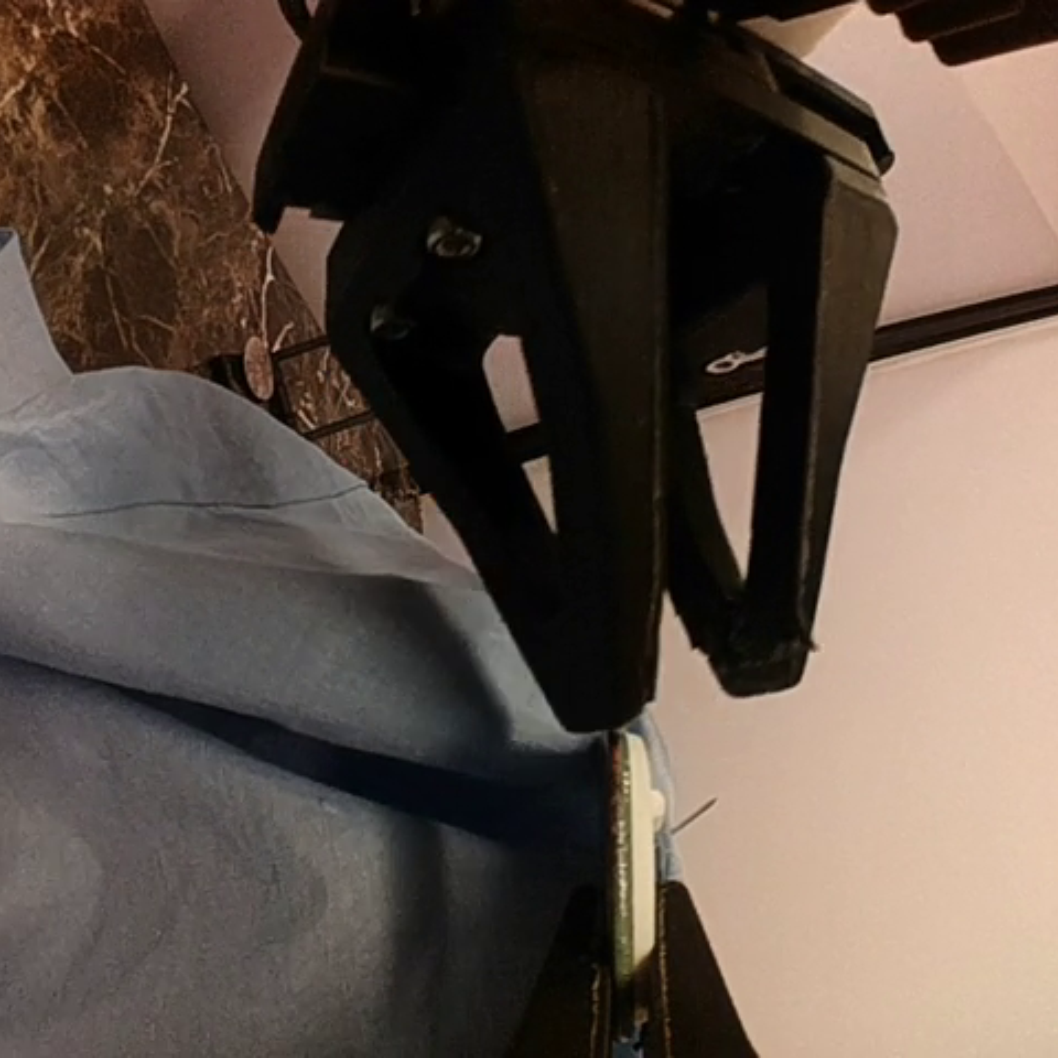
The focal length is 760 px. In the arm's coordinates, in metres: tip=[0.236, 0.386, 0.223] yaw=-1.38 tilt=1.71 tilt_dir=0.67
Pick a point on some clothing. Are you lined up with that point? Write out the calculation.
Clothing: at (223, 913)
Where the gripper would land if it went straight down: (82, 986)
Offset right in the image ≈ -0.008 m (measured parallel to the ground, though from here the point appears right of the landing spot)
Offset up in the image ≈ 0.012 m
Image right, in the arm's axes = (cos(yaw), sin(yaw)) = (cos(-1.38), sin(-1.38)) = (0.190, -0.982)
Image up, in the arm's axes = (-sin(yaw), cos(yaw)) = (0.982, 0.190)
Move = offset right × image right + offset up × image up = -0.008 × (0.190, -0.982) + 0.012 × (0.982, 0.190) = (0.010, 0.010) m
Goal = tip + move = (0.236, 0.386) + (0.010, 0.010) = (0.246, 0.396) m
Length of the move = √(0.010² + 0.010²) = 0.014 m
Lined up (within 0.02 m)? 0.014 < 0.02, so yes
